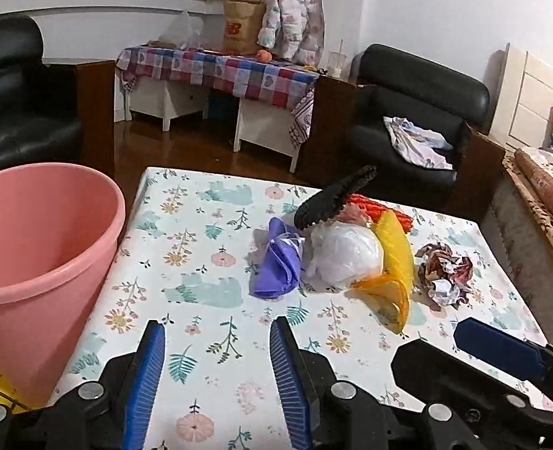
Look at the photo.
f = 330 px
**Question:** How much deeper does pixel (244,345) sit in the image than pixel (432,383) in mm? Answer in JSON.
**Answer:** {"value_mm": 141}

**Question:** distance from camera to pixel (352,362) in mm? Answer in JSON.
**Answer:** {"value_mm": 244}

**Question:** Which one is closer to the lens, pixel (42,139) or pixel (245,15), in this image? Answer in JSON.
**Answer:** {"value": "pixel (42,139)"}

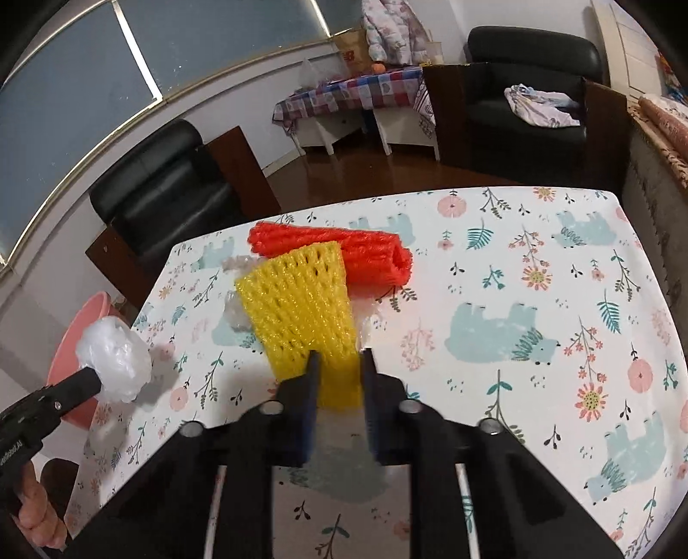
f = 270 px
**Question:** distance from camera to pixel (428,196) in mm? Answer in JSON.
**Answer:** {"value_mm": 203}

**Question:** Which one is closer to the lens, pixel (345,127) or pixel (161,130), in this image? Answer in JSON.
**Answer:** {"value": "pixel (161,130)"}

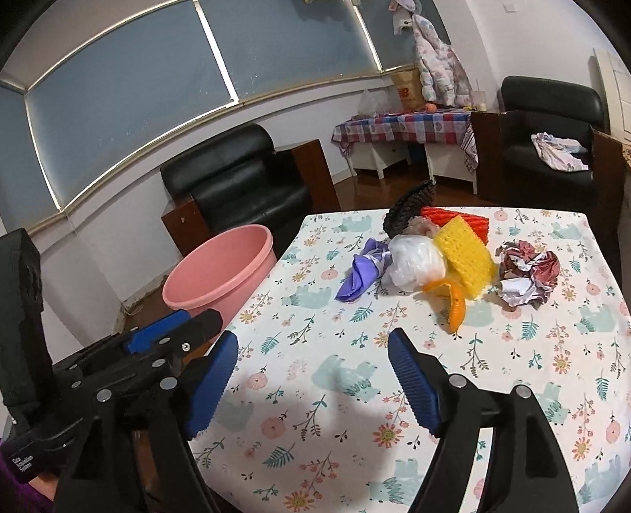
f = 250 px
**Question:** distance from camera to pixel (391,182) in mm? Answer in JSON.
**Answer:** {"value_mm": 1864}

**Question:** Which one is closer to the lens, pixel (318,153) or pixel (386,459), in this image? Answer in JSON.
**Answer:** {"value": "pixel (386,459)"}

